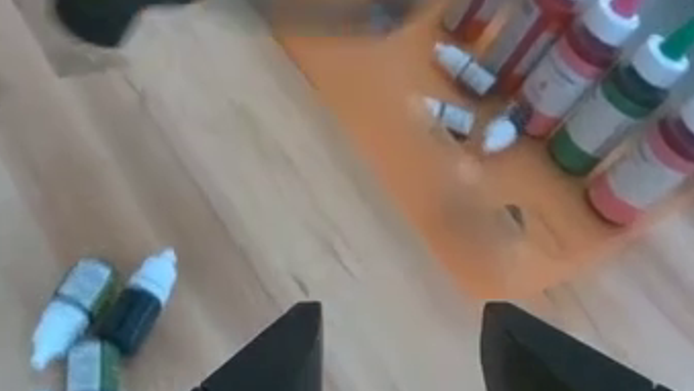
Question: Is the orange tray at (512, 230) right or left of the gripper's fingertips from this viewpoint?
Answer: right

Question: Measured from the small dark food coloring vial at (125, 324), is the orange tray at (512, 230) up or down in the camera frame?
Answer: up

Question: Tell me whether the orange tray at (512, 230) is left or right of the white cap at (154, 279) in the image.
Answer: right

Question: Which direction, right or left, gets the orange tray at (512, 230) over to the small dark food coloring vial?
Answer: left

